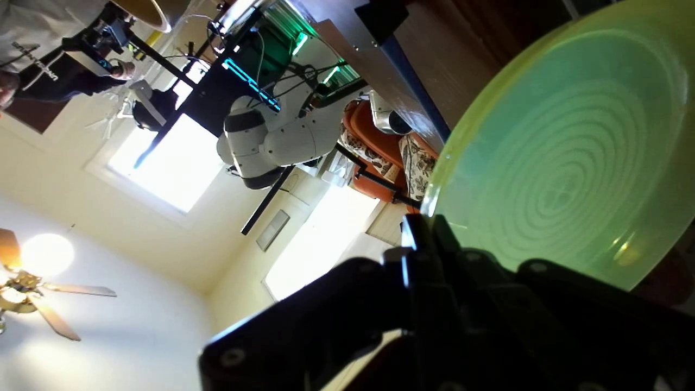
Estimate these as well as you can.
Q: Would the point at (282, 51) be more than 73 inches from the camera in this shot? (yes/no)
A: no
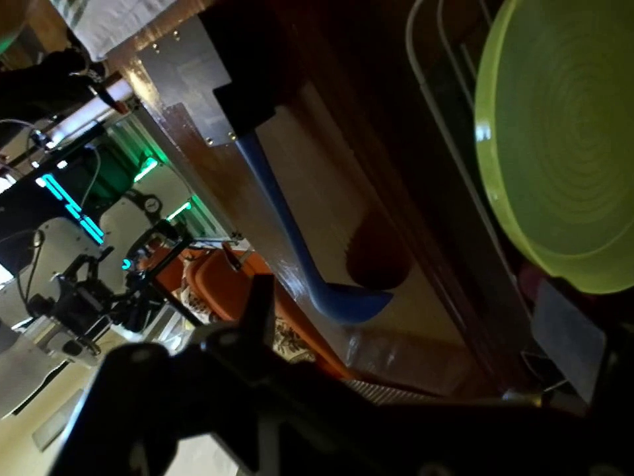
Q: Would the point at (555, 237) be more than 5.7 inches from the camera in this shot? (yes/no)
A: yes
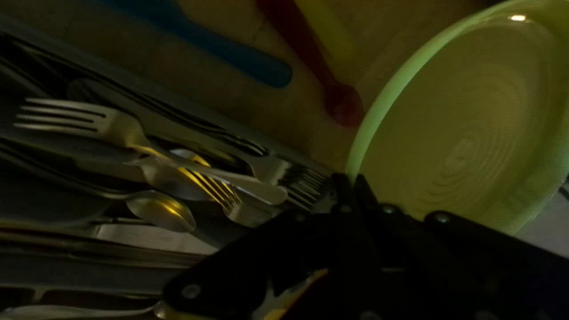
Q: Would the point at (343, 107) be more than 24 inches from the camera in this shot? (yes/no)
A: no
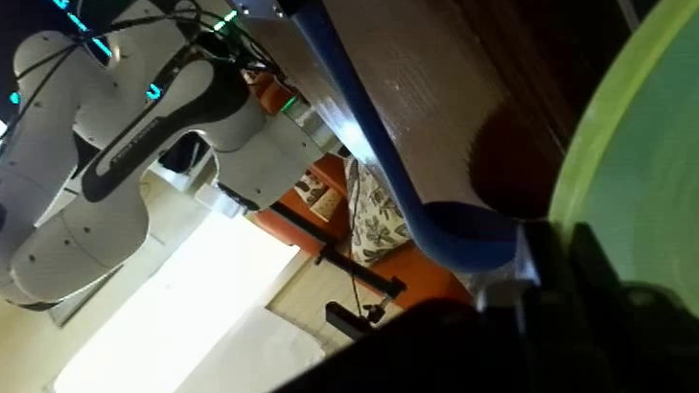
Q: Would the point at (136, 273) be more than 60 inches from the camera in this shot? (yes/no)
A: yes
